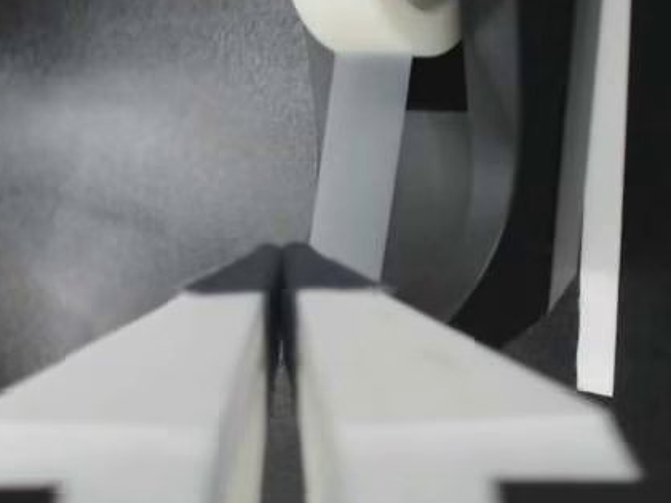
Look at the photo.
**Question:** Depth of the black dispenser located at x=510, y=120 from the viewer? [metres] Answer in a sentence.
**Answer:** The camera is separated from the black dispenser located at x=510, y=120 by 0.202 m.

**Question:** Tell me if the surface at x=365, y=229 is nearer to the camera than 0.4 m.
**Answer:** Yes.

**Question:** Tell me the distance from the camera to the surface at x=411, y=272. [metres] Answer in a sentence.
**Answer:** The distance between the lens and the surface at x=411, y=272 is 0.212 m.

